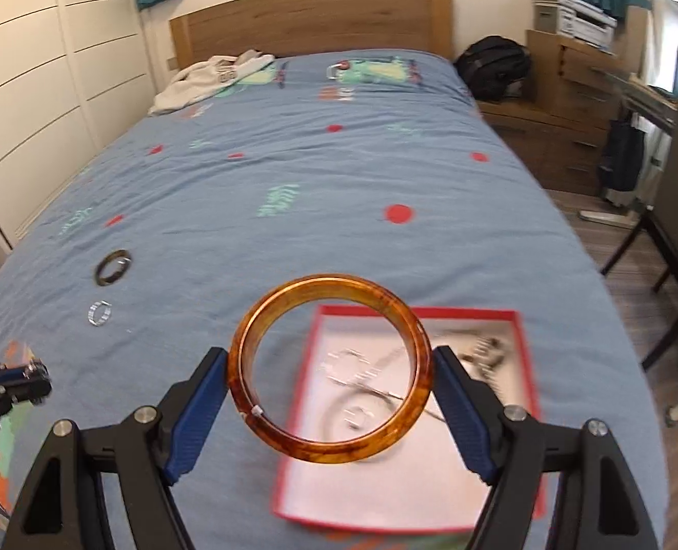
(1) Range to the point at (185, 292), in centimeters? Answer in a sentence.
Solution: The distance from the camera to the point at (185, 292) is 37.5 cm.
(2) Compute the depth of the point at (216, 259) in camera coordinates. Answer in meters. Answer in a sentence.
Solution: Relative to the camera, the point at (216, 259) sits at a depth of 0.416 m.
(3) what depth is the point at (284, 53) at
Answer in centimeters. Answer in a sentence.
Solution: The z-distance from the camera to the point at (284, 53) is 135.8 cm.
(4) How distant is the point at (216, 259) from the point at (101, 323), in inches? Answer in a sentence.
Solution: The point at (101, 323) and the point at (216, 259) sit about 7.8 in from each other.
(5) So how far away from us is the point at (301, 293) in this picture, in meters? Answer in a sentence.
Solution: Relative to the camera, the point at (301, 293) sits at a depth of 0.126 m.
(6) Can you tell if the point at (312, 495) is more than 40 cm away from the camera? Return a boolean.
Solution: false
